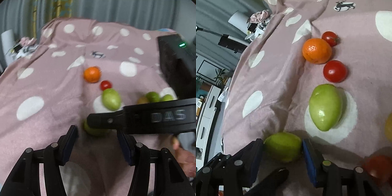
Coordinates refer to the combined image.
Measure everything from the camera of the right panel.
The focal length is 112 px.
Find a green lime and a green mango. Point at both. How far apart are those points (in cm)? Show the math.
Green lime: at (283, 147), depth ≈ 11.3 cm
Green mango: at (325, 107), depth ≈ 9.9 cm
Difference across the image ≈ 5.7 cm
Depth difference = 11.3 - 9.9 = 1.4 cm
Distance = √(difference across the image² + depth difference²) = √(5.7² + 1.4²) = 5.9 cm
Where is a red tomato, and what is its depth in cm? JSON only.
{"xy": [335, 70], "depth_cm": 11.4}
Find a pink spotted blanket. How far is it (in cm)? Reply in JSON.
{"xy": [264, 82], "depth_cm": 24.1}
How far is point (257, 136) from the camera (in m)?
0.147
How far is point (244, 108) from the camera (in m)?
0.259
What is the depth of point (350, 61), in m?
0.123
